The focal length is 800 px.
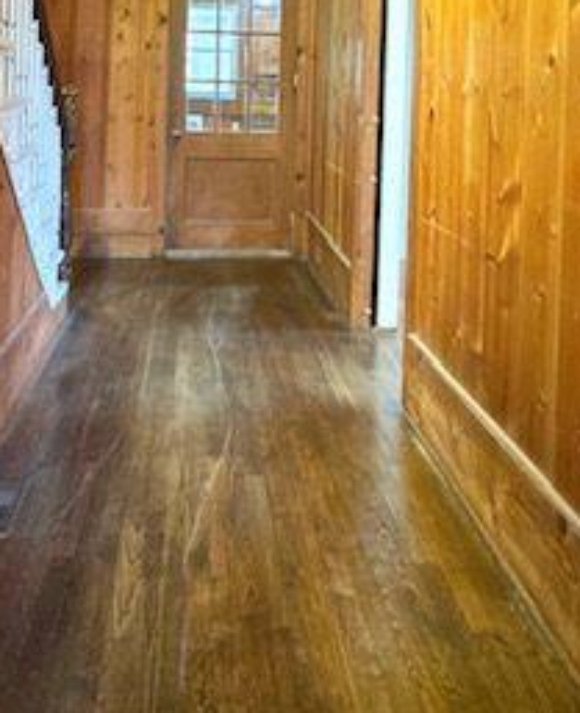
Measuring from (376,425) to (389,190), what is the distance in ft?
4.98

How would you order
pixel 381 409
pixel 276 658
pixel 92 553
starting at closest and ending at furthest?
pixel 276 658
pixel 92 553
pixel 381 409

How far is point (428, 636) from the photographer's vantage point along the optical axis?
6.21ft

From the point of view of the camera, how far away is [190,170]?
5.64 meters

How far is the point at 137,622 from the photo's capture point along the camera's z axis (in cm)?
187

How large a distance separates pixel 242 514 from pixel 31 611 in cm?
62

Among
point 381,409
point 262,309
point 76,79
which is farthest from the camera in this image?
point 76,79

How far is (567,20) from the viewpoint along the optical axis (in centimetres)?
166

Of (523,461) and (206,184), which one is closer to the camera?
(523,461)

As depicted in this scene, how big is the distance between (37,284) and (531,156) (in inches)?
82.7

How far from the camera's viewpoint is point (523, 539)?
2023 mm

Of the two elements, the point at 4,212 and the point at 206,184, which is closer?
the point at 4,212

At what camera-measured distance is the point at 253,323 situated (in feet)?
13.7

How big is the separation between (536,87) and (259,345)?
217 centimetres

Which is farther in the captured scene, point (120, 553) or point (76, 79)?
point (76, 79)

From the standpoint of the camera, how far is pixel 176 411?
9.81ft

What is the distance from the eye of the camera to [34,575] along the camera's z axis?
201 cm

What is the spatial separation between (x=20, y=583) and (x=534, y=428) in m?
1.23

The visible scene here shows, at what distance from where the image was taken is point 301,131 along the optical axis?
18.3 ft

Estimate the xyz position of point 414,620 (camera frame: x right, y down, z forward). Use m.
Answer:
(0.26, 0.54, 1.94)

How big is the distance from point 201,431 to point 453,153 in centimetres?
125

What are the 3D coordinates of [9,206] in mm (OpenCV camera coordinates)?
(-944, -510, 2620)

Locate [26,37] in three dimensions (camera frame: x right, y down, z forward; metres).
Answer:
(-0.96, -1.16, 2.70)
